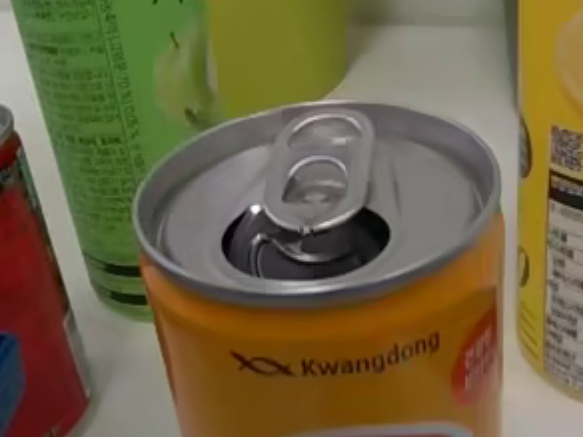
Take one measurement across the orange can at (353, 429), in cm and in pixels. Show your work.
Physical span ≈ 4.7 cm
Edge pixels: (180, 429), (500, 429)
Span in the image = 500 - 180 = 320 px
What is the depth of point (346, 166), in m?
0.115
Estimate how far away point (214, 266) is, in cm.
10.1
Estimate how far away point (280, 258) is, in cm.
10.2
